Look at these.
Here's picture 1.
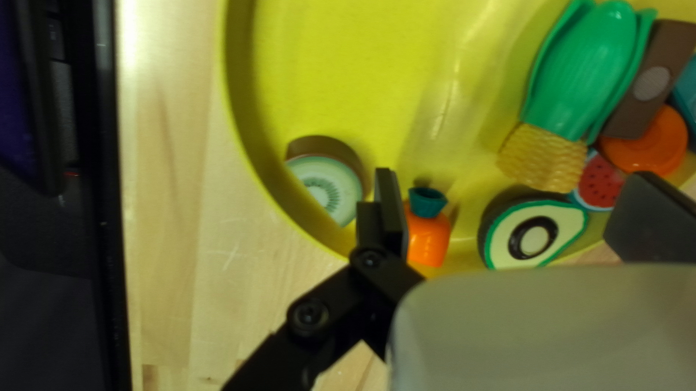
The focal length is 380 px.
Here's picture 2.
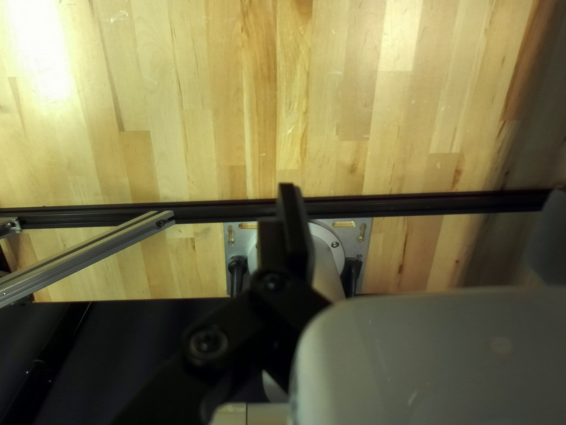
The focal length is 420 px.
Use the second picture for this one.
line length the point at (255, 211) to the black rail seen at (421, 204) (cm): 20
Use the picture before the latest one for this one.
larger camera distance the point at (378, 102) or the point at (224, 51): point at (378, 102)
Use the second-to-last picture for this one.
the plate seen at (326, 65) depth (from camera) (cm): 18
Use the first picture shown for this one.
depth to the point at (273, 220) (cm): 23
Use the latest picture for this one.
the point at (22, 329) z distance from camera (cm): 76
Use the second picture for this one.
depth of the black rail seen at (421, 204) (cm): 52
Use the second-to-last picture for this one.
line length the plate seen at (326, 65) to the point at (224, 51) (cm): 5
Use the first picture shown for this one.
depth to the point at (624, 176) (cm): 20
